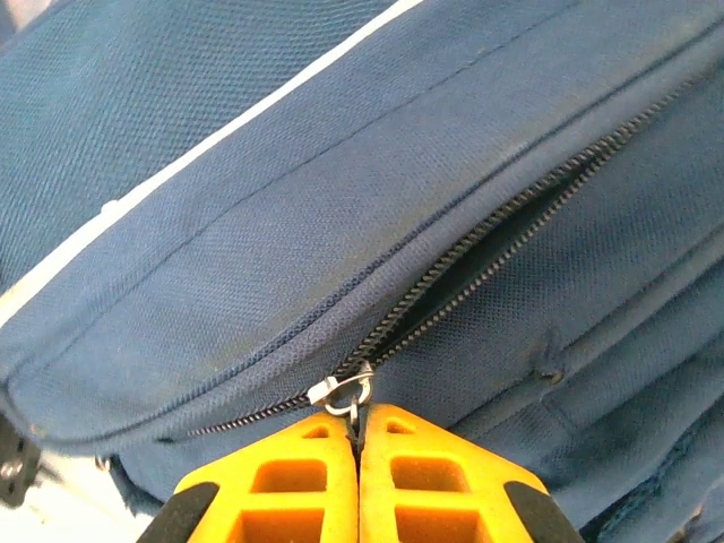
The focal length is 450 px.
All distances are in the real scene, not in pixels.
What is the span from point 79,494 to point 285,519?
0.355 meters

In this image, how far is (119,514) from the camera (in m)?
0.309

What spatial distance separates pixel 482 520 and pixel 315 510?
0.071 ft

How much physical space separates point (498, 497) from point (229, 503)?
0.117 feet

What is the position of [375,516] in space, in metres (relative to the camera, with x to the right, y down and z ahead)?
(0.002, 0.031, 0.056)

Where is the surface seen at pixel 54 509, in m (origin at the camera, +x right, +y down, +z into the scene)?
(-0.229, 0.181, 0.333)

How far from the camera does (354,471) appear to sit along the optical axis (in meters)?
0.066

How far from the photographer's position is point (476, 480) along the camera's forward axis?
2.49 inches

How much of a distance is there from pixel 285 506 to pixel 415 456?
0.023 metres

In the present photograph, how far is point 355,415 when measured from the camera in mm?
85

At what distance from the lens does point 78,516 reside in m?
0.324

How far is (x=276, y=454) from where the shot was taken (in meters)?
0.071

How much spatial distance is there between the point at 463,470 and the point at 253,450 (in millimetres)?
33

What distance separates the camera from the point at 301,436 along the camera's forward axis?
77mm

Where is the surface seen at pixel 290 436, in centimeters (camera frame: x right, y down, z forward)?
(-1.2, 2.9, 7.7)

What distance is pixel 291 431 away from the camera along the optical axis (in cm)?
7.9

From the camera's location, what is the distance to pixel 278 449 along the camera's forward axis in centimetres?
7.3
